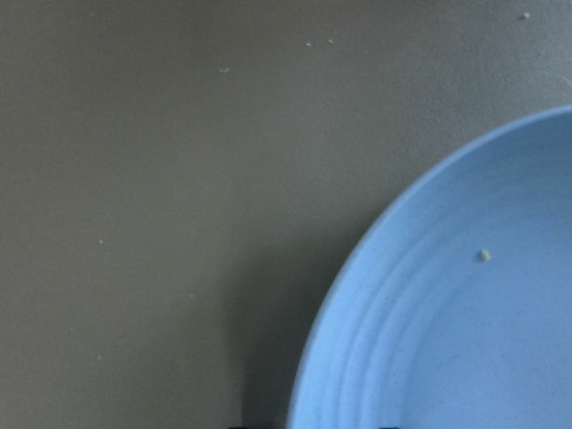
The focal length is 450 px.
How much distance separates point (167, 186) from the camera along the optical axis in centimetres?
15.6

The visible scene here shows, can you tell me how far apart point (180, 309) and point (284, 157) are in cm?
6.5

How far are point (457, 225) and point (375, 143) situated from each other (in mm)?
41

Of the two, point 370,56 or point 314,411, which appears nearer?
point 314,411

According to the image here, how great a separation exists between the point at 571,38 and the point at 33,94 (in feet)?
0.660

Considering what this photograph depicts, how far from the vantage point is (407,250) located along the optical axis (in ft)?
0.505

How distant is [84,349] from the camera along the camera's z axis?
15.2 centimetres

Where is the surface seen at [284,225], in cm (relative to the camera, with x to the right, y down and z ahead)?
(-0.1, 0.4, 16.1)

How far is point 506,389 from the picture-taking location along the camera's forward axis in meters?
0.166

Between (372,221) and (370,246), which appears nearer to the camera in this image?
(370,246)

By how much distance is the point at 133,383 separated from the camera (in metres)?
0.154

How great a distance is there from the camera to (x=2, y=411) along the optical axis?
0.148 m

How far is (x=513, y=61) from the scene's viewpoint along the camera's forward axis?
0.172 metres

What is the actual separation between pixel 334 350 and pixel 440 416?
0.169 ft

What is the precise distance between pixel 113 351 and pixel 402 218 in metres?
0.107

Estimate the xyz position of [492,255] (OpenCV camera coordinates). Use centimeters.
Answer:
(7.6, 1.5, 16.5)

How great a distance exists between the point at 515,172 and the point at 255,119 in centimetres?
9.3

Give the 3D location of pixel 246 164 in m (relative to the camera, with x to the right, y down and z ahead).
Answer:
(-0.014, -0.018, 0.159)

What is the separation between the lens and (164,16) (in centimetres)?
15.7

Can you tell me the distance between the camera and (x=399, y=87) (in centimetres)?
16.7
